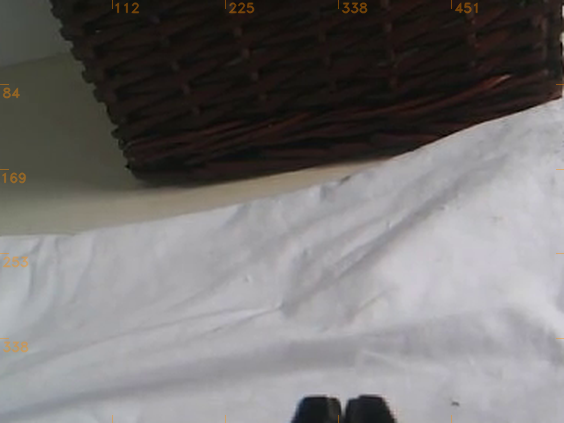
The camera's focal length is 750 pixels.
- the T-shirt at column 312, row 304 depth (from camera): 36.7 centimeters.
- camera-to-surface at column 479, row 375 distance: 30.9 centimeters.
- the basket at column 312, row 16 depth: 40.8 centimeters.
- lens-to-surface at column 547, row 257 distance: 35.2 centimeters.
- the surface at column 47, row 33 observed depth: 71.5 centimeters.
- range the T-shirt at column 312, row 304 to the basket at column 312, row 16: 15.7 centimeters.
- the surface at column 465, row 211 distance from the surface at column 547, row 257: 5.6 centimeters.
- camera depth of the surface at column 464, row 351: 32.2 centimeters.
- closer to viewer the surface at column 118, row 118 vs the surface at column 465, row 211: The surface at column 465, row 211.
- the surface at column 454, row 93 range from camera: 43.1 centimeters.
